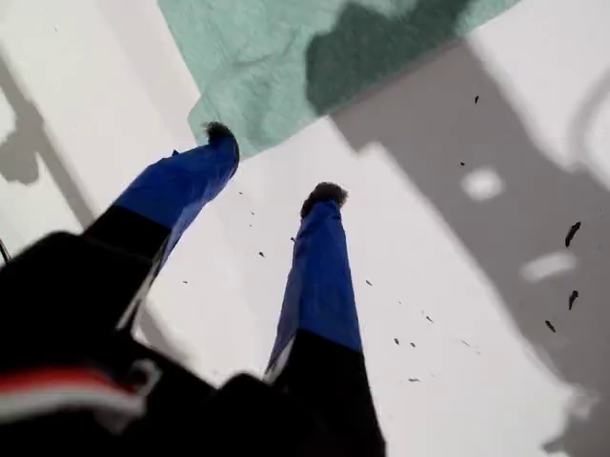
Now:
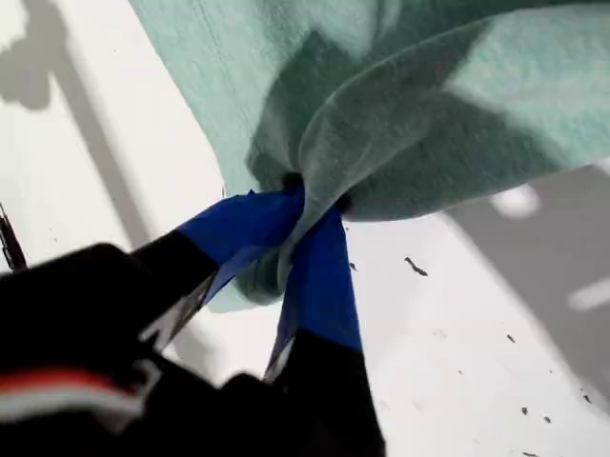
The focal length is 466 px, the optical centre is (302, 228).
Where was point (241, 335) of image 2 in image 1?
[201, 334]
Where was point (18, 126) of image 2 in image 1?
[16, 196]
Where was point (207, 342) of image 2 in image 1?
[179, 351]
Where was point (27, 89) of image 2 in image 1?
[19, 164]
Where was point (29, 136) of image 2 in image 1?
[24, 202]
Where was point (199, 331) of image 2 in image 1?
[172, 342]
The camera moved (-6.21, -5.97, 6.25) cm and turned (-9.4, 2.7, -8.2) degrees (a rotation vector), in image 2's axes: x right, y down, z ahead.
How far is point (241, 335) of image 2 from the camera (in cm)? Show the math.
Same point in image 1: (201, 334)
Lens distortion: small
Corrected for the turn = (201, 334) rotated by (9.4, -2.7, 8.2) degrees = (172, 240)
Shift in y = 240 - 335 = -95 px
Pixels from centre = 240 - 228 = 12 px
Depth = (focal length * move down - pixels from centre * move ahead) / shift = (466 * (-5.97) - 12 * 6.25) / (-95) = (-2782.02 - 75) / (-95) = -2857.02 / (-95) = 30.1 cm
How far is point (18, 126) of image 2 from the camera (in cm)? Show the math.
Same point in image 1: (16, 196)
Lens distortion: small
Corrected for the turn = (16, 196) rotated by (9.4, -2.7, 8.2) degrees = (-12, 70)
Shift in y = 70 - 126 = -56 px
Pixels from centre = 70 - 228 = -158 px
Depth = (focal length * move down - pixels from centre * move ahead) / shift = (466 * (-5.97) - (-158) * 6.25) / (-56) = (-2782.02 - (-987.5)) / (-56) = -1794.52 / (-56) = 32.0 cm
